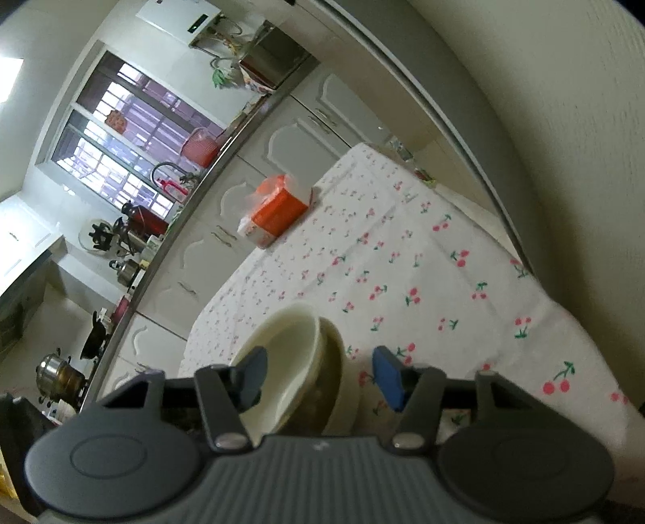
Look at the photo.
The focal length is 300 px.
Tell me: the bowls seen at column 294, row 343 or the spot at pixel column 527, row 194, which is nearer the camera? Going with the bowls seen at column 294, row 343.
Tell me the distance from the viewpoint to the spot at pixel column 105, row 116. Somewhere near 1.401 meters.
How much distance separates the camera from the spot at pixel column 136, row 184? 1.711 meters or so.
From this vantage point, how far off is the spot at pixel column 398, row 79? The depth is 0.184 meters.
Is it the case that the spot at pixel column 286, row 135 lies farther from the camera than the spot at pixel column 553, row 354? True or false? True
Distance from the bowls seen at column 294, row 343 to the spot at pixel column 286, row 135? My estimate is 1.246 meters.
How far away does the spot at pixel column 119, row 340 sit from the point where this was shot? The camera is 1.340 meters from the spot at pixel column 119, row 340.
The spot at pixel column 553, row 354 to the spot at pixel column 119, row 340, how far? Roughly 1.741 meters in a straight line.
